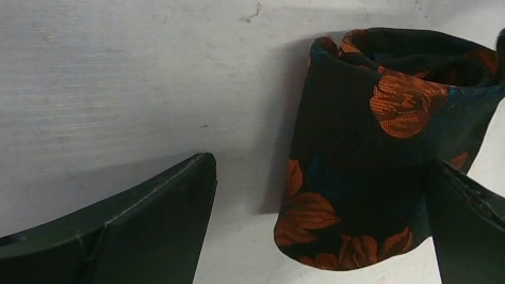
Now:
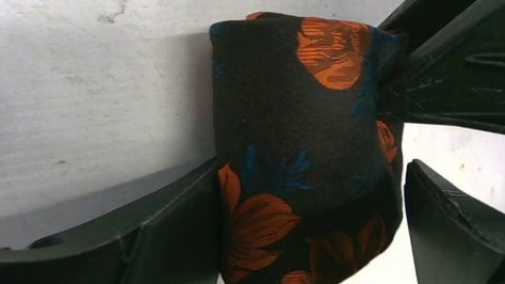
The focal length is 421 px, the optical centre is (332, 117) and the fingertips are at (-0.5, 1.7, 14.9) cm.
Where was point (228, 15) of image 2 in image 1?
[334, 18]
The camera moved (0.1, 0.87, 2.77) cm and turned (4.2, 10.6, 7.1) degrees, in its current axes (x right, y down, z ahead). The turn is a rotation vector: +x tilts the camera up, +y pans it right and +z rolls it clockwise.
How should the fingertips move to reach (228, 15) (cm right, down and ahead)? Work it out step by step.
Match in image 1: (334, 18)
Lens distortion: small
Without the rotation = (334, 18) rotated by (-4.2, -10.6, -7.1) degrees = (245, 54)
Shift in y = 54 - 15 = 39 px
Pixels from centre = 54 - 117 = -63 px
Depth = (focal length * move down - pixels from centre * move ahead) / shift = (421 * 0.87 - (-63) * 2.77) / 39 = (366.27 - (-174.51)) / 39 = 540.78 / 39 = 13.9 cm
Right of the camera = (x - centre x) * depth / focal length = (228 - 332) * 13.9 / 421 = -3.4 cm
Down from the camera = (y - centre y) * depth / focal length = (15 - 117) * 13.9 / 421 = -3.4 cm
From the fingertips = (right, down, depth) - fingertips = (-3.4, -3.4, 13.9) - (-0.5, 1.7, 14.9) = (-2.9, -5.1, -1.0) cm
Between the fingers? no
